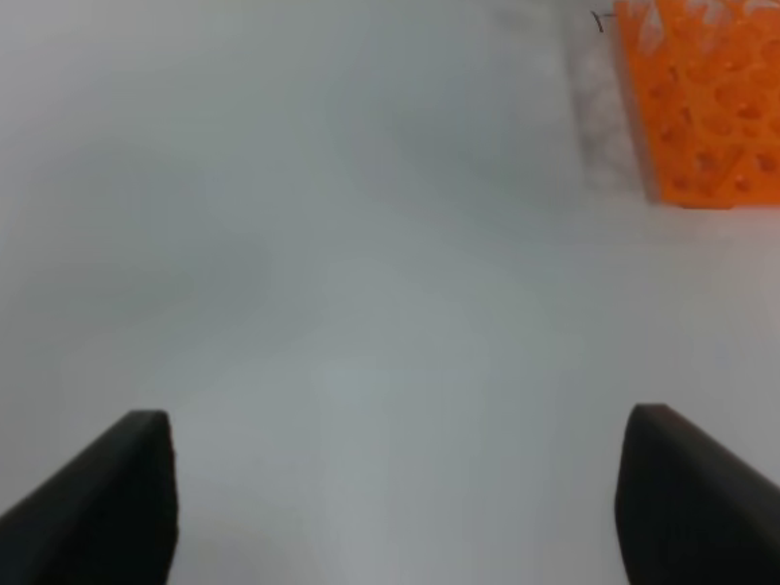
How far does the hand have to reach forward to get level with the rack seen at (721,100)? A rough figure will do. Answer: 31 centimeters
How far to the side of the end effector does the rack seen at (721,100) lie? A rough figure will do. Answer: Right 17 centimeters
